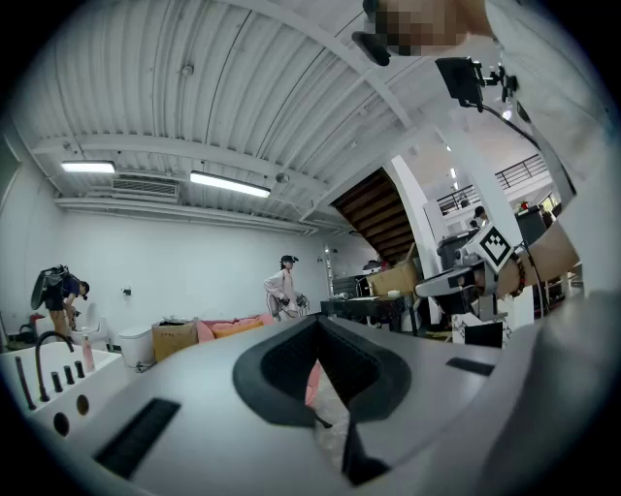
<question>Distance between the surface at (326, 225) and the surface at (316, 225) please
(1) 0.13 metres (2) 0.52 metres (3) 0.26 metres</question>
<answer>3</answer>
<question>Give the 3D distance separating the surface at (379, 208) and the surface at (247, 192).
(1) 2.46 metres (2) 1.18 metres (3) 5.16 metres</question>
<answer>1</answer>
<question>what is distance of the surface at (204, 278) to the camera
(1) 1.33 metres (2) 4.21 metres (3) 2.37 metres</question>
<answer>3</answer>
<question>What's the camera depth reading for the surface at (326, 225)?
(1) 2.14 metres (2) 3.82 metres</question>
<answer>2</answer>
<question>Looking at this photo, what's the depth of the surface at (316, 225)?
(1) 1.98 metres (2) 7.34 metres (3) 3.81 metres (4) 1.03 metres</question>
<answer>3</answer>
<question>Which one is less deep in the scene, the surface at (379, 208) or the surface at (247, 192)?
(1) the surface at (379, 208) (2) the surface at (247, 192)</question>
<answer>2</answer>
